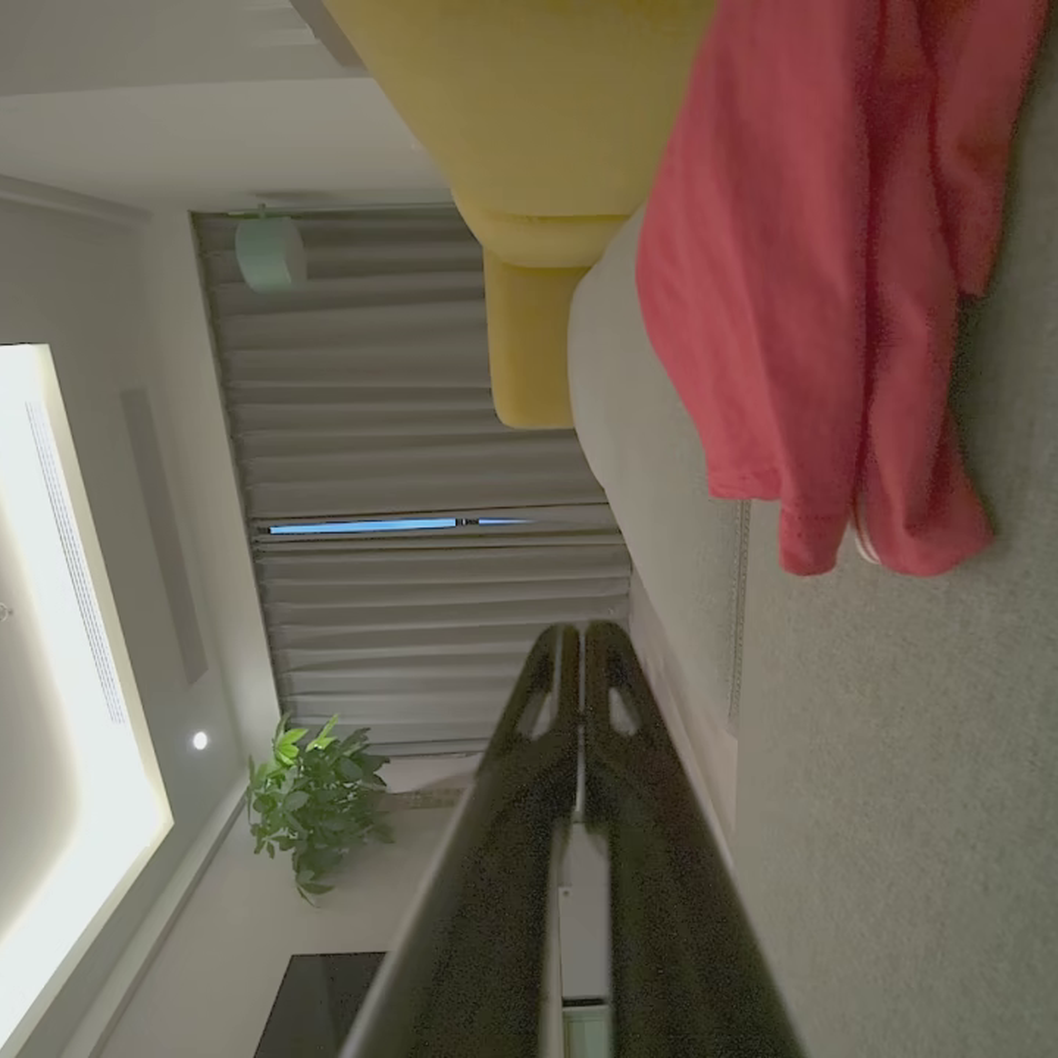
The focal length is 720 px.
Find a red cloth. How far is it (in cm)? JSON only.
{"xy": [825, 210], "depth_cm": 17.5}
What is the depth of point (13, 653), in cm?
269.7
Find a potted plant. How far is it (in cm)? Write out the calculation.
Pixel: (315, 788)
Opposite edges: (248, 816), (378, 801)
Size in the image = sqrt((378 - 248)^2 + (816 - 801)^2) = 131 px
Actual size: about 60.9 cm
Distance = focal length * actual size / size in the image = 720 * 60.9 / 131 = 334.7 cm
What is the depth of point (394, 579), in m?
3.927
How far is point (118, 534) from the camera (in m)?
3.145
